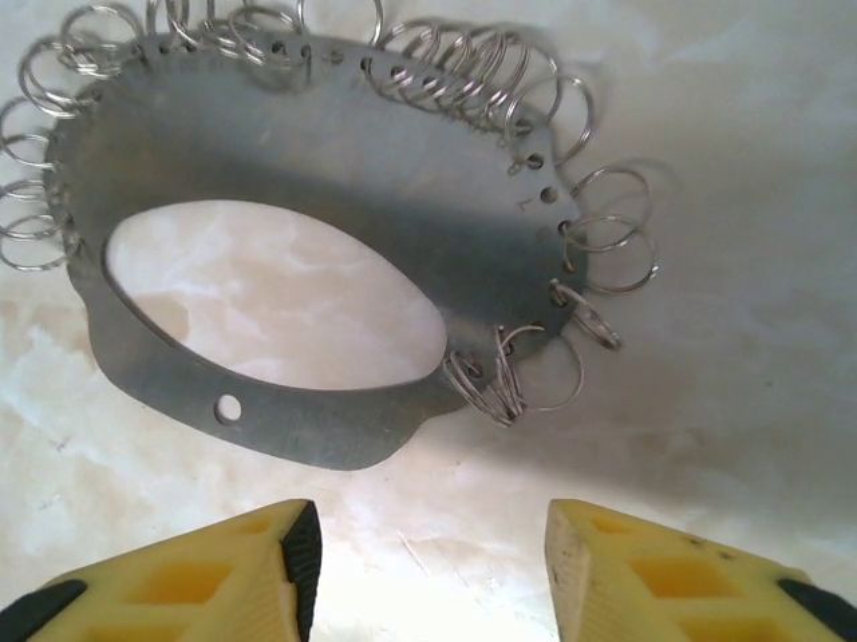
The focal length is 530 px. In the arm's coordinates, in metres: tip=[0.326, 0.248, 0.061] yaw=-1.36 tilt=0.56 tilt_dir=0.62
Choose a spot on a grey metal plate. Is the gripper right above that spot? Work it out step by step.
Grey metal plate: at (197, 126)
Spot straight below the gripper: (475, 469)
Error right in the picture ≈ -0.084 m
Error up in the picture ≈ 0.101 m
Picture right, in the arm's axes = (cos(yaw), sin(yaw)) = (cos(-1.36), sin(-1.36)) = (0.209, -0.978)
Picture up, in the arm's axes = (-sin(yaw), cos(yaw)) = (0.978, 0.209)
Move = error right * picture right + error up * picture up = -0.084 * (0.209, -0.978) + 0.101 * (0.978, 0.209) = (0.081, 0.103) m
Goal = tip + move = (0.326, 0.248) + (0.081, 0.103) = (0.407, 0.351) m
Distance to move = sqrt(0.081^2 + 0.103^2) = 0.131 m
Lined up (within 0.02 m)? 0.131 >= 0.02, so no
